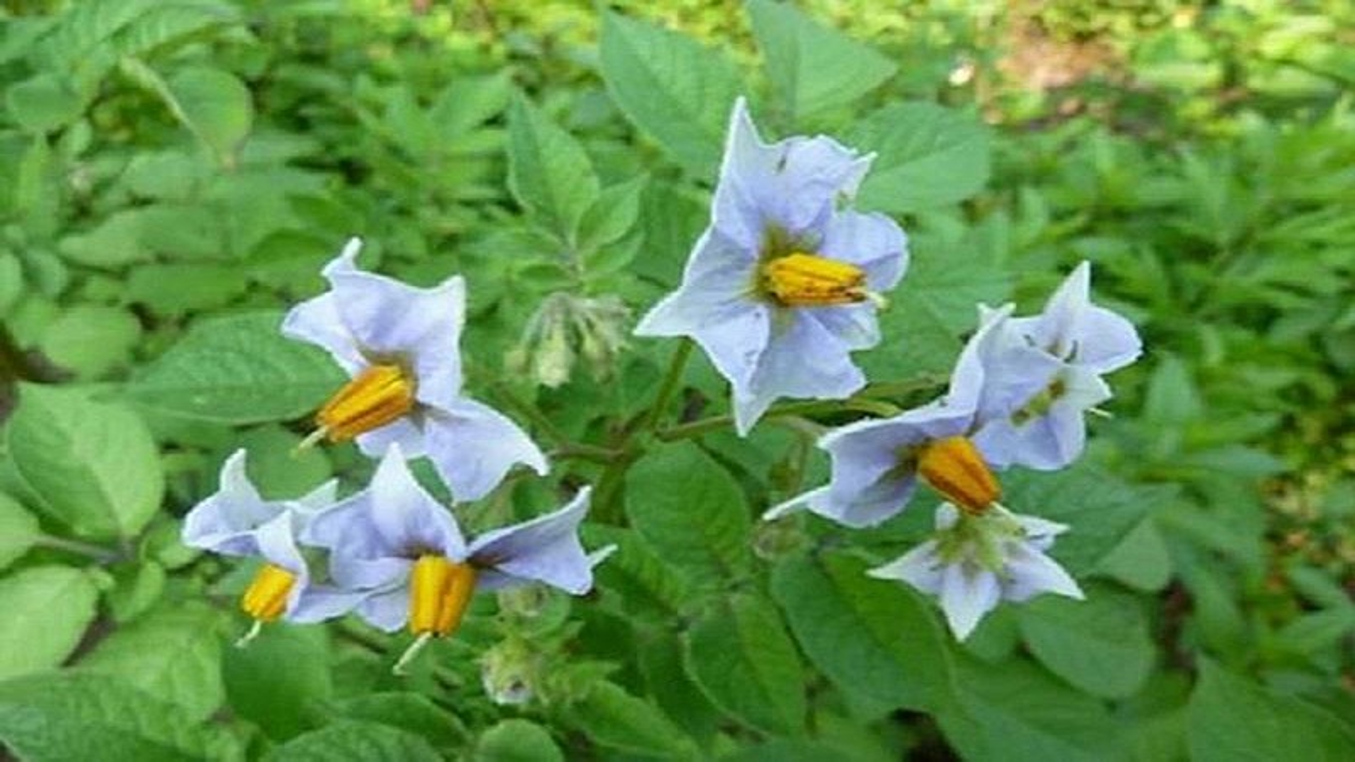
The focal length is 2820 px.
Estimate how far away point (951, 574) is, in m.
0.311
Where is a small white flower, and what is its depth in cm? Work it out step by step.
Pixel: (409, 378)
Edge pixels: (324, 270), (497, 483)
Size in pixels = √((497 − 324)² + (483 − 270)²) = 274 px
True size ≈ 2.8 cm
Depth = focal length × true size ÷ size in pixels = 2820 × 2.8 ÷ 274 = 28.8 cm
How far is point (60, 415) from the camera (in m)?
0.356
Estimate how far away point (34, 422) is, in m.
0.355
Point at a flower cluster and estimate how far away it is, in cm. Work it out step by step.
Pixel: (393, 510)
Edge pixels: (356, 239), (397, 669)
Size in pixels = √((397 − 356)² + (669 − 239)²) = 432 px
True size ≈ 4.4 cm
Depth = focal length × true size ÷ size in pixels = 2820 × 4.4 ÷ 432 = 28.7 cm
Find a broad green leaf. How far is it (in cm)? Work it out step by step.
Pixel: (237, 373)
Edge pixels: (132, 380), (337, 369)
Size in pixels = √((337 − 132)² + (380 − 369)²) = 205 px
True size ≈ 2.4 cm
Depth = focal length × true size ÷ size in pixels = 2820 × 2.4 ÷ 205 = 33.0 cm
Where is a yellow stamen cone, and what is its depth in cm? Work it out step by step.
Pixel: (815, 281)
Edge pixels: (763, 275), (878, 295)
Size in pixels = √((878 − 763)² + (295 − 275)²) = 117 px
True size ≈ 1.2 cm
Depth = focal length × true size ÷ size in pixels = 2820 × 1.2 ÷ 117 = 28.9 cm
